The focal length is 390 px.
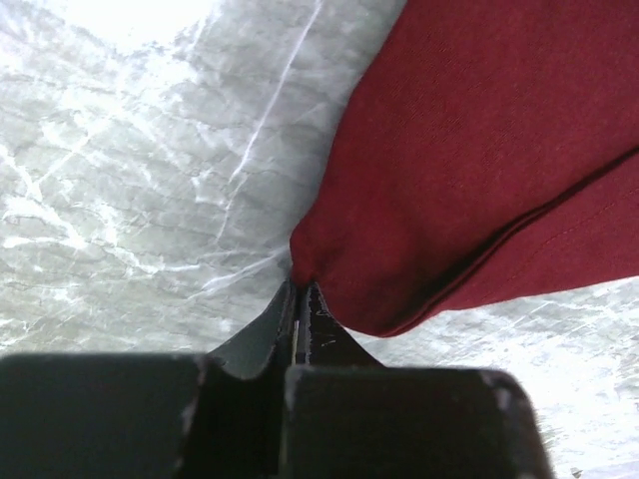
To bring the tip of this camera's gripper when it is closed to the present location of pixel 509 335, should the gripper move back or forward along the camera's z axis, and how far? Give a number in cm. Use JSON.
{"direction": "forward", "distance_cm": 3.8}

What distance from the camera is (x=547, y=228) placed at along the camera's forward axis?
0.442 ft

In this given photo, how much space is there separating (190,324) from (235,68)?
0.105 meters

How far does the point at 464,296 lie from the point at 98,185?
0.443 feet

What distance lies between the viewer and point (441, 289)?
152mm

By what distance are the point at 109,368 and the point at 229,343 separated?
54mm

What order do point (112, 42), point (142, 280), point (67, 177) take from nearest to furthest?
point (112, 42) < point (67, 177) < point (142, 280)

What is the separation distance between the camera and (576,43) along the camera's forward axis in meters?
0.099

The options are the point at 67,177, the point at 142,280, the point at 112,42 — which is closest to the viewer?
the point at 112,42

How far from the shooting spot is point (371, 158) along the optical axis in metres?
0.116

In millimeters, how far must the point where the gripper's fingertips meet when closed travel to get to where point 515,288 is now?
86

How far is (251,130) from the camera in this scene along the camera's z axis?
109mm

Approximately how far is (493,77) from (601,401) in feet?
0.802

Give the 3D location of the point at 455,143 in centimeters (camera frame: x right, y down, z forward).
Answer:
(4.0, -2.9, 11.4)

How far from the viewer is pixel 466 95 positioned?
0.347 feet

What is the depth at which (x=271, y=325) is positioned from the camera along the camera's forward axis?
0.318ft

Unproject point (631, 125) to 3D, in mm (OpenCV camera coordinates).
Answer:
(92, -34, 113)

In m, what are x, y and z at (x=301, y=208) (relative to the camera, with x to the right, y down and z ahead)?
(-0.006, -0.011, 0.128)

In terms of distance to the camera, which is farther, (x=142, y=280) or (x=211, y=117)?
(x=142, y=280)

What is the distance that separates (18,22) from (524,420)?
11.9 centimetres

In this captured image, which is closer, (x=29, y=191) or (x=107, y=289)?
(x=29, y=191)

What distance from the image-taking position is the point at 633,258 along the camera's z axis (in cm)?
14.8

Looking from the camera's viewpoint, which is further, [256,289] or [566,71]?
[256,289]

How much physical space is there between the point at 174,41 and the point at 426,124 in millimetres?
69

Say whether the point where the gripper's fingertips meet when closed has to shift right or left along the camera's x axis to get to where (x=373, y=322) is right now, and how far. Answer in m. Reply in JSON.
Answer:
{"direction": "right", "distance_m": 0.029}

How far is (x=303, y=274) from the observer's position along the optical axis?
0.142 meters

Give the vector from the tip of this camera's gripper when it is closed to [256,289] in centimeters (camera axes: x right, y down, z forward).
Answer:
(-1.8, 0.1, 0.1)
